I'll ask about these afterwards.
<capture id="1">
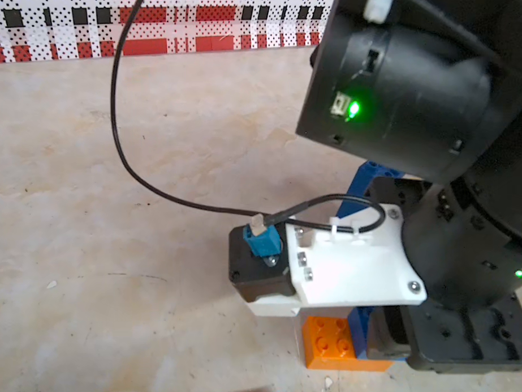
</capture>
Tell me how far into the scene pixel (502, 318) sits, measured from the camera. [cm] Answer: 19.7 cm.
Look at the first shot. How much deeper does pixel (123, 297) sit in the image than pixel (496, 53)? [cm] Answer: 17.3 cm.
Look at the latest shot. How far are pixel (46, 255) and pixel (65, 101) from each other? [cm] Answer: 20.6 cm.
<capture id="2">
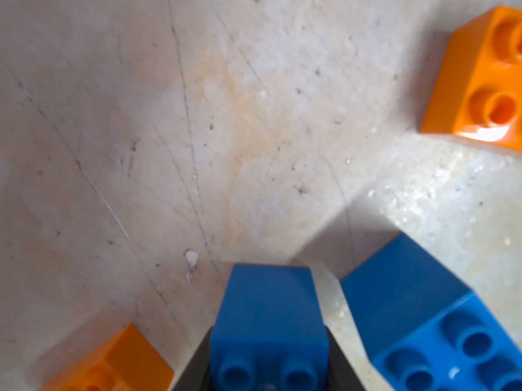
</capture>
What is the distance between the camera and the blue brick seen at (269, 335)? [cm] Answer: 6.8 cm.
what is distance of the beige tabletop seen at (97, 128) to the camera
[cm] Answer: 9.7 cm.
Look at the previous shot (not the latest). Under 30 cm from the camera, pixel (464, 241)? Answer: Yes.
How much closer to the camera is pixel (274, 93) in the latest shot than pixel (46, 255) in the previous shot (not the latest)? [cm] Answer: 21.3 cm.
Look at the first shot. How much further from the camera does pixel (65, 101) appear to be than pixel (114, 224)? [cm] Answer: 10.0 cm.
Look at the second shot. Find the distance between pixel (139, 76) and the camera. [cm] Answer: 9.1 cm.
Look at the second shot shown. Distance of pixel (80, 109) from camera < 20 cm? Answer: Yes.
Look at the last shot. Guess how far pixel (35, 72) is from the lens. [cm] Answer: 9.4 cm.
